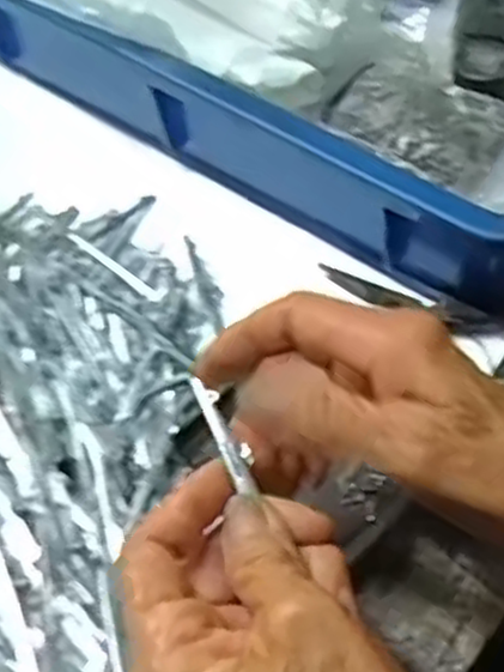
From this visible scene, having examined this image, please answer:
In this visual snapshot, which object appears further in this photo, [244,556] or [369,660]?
[244,556]

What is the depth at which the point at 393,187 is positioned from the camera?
37.0 cm

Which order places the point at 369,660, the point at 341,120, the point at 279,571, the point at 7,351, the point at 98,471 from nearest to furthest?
the point at 369,660 < the point at 279,571 < the point at 98,471 < the point at 7,351 < the point at 341,120

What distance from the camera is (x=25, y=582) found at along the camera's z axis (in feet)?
1.110

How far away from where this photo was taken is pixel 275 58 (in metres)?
0.467

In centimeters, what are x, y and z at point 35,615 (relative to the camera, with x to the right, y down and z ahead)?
(-7.9, 10.2, 33.4)

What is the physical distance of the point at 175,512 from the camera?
0.262 m

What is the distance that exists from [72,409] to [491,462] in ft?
0.614

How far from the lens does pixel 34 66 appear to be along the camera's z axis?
1.902 feet

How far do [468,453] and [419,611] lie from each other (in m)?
0.096

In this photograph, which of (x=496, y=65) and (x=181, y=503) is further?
(x=496, y=65)

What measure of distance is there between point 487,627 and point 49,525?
168 mm

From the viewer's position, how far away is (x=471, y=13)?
0.500 meters

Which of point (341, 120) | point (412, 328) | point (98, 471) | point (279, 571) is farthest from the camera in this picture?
point (341, 120)

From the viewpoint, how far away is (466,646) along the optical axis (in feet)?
1.046

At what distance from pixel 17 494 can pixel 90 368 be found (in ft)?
0.213

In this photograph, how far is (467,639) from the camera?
0.320 m

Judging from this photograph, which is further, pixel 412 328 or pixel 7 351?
pixel 7 351

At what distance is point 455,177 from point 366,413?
0.723 feet

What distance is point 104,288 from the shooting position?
0.424 m

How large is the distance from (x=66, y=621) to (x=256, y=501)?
0.345ft

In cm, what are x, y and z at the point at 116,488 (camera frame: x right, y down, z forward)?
(-5.4, 6.0, 36.1)

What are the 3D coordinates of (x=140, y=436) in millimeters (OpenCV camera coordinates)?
(-47, 43, 385)
